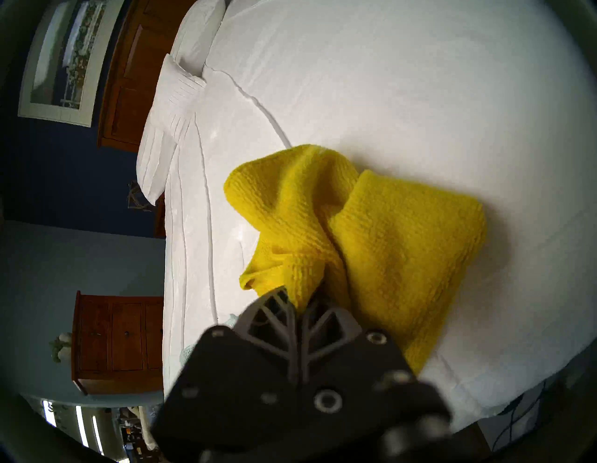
<question>I need to know if pixel (x=216, y=14) is closer than 70 centimeters to the camera.</question>
<answer>No</answer>
<question>what is distance of pixel (x=339, y=293) to the camera</question>
<answer>10.4 centimeters.</answer>
<question>For this image, determine the depth of pixel (x=150, y=242).</question>
<answer>It's about 247.2 centimeters away.</answer>
<question>Pick the farther one: pixel (x=467, y=220) or pixel (x=227, y=410).</question>
<answer>Pixel (x=467, y=220) is deeper.</answer>
<question>Estimate the camera's range to pixel (x=152, y=159).</question>
<answer>The camera is 124.6 centimeters from pixel (x=152, y=159).</answer>
